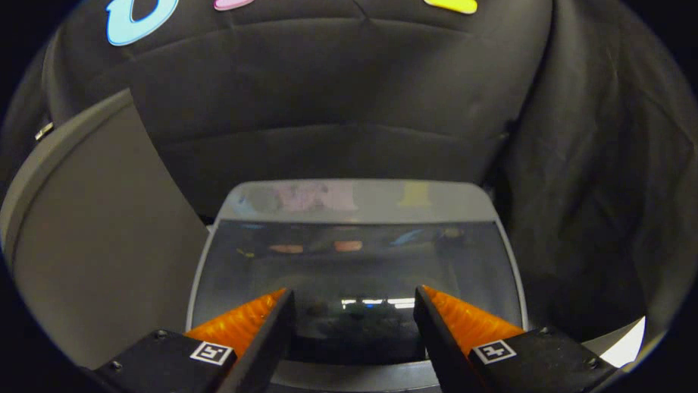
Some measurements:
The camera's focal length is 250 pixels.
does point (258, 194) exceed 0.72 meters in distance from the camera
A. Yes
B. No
B.
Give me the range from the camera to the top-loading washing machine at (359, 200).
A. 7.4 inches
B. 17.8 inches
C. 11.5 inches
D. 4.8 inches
C.
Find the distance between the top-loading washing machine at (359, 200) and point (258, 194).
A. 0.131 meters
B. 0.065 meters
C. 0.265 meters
A.
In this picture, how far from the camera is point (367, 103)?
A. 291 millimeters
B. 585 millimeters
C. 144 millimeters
B.
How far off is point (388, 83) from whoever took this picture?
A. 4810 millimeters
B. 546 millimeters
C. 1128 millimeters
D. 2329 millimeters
B.
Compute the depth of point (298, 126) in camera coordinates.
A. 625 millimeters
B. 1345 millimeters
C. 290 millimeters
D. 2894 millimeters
A.
